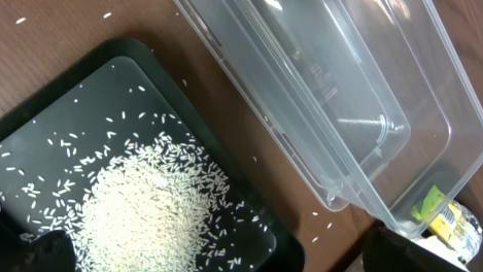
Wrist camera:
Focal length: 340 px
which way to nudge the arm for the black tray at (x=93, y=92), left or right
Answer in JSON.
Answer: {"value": "left"}
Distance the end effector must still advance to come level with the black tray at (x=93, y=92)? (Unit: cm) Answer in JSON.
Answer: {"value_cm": 19.5}
